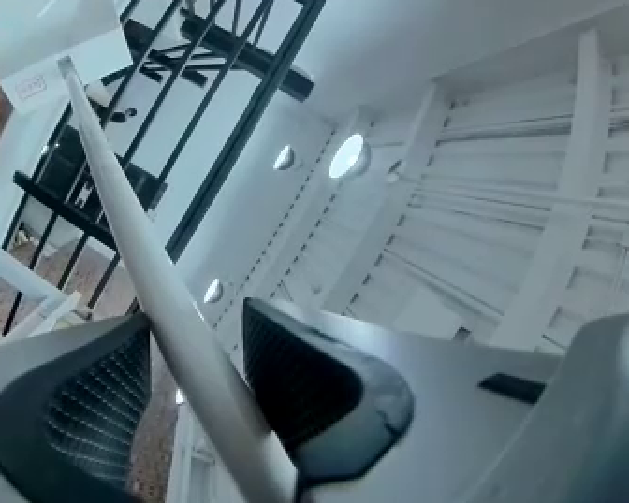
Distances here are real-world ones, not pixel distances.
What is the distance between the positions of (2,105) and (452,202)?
341.1 cm

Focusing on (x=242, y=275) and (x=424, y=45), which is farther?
(x=242, y=275)

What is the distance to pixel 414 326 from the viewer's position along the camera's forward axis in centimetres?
225.3

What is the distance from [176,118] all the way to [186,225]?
464.0 centimetres

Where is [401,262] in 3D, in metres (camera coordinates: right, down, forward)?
(0.887, 0.131, 3.128)

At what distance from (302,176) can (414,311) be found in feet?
14.723

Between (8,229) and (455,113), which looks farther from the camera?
(455,113)

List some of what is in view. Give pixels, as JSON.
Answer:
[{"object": "pan", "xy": [51, 27]}, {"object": "thin white handle rod", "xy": [139, 251]}]

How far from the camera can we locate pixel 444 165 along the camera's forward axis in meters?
3.082

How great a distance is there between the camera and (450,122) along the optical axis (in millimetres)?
3174

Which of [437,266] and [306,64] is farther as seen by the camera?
[306,64]

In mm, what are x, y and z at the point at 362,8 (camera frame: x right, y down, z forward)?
(698, -2352, 2315)

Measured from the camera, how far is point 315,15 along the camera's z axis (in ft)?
3.356

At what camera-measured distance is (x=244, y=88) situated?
15.816ft

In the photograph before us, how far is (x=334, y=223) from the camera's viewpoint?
15.169 ft

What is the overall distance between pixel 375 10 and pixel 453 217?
84.20 inches

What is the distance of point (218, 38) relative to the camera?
1.579 m

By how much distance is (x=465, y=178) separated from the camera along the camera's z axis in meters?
2.793
